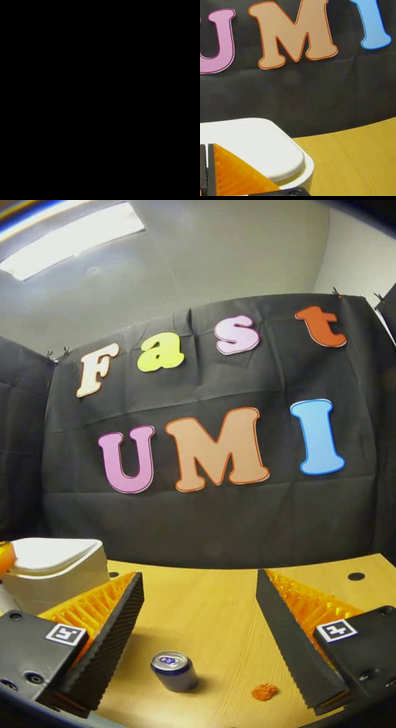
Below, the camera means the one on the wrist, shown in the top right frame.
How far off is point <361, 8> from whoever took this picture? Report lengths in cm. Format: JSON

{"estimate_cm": 74.4}

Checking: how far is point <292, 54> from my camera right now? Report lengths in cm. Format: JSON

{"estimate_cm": 77.5}

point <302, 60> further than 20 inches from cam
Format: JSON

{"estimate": true}

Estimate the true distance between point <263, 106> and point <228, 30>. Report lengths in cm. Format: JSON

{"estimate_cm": 39.7}

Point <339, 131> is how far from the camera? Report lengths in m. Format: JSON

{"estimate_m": 0.892}

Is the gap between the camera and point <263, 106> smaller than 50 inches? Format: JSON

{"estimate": true}

